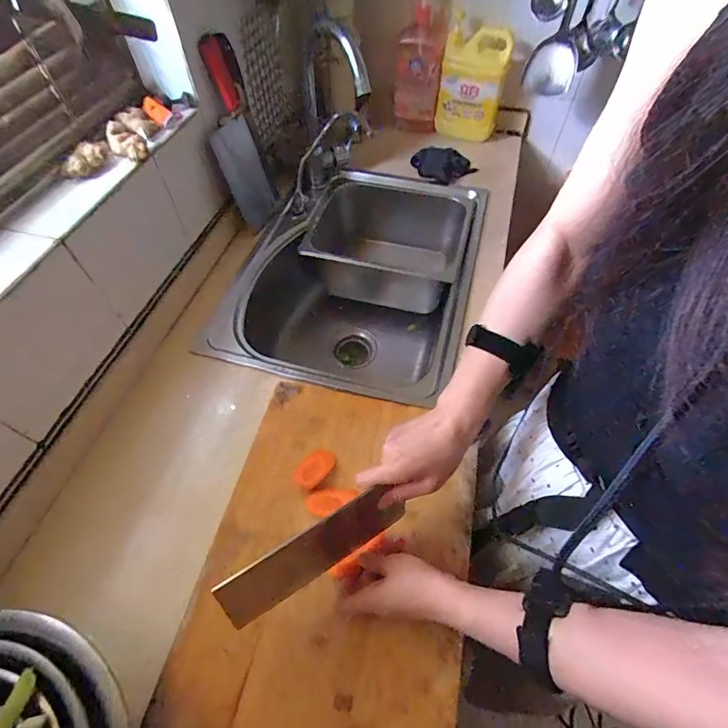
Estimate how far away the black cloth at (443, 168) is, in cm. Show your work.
Opposite edges: (410, 164), (476, 168)
Physical size ≈ 15.5 cm
Size in pixels = √((476 - 410)² + (168 - 164)²) = 66 px
Focal length ≈ 410 px
Distance from the camera = focal length · physical size / size in pixels = 410 · 15.5 / 66 = 96.3 cm
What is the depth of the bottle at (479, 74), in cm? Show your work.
Opposite edges: (485, 25), (460, 140)
Physical size ≈ 26.6 cm
Size in pixels = √((485 - 460)² + (140 - 25)²) = 118 px
Distance from the camera = focal length · physical size / size in pixels = 410 · 26.6 / 118 = 92.4 cm
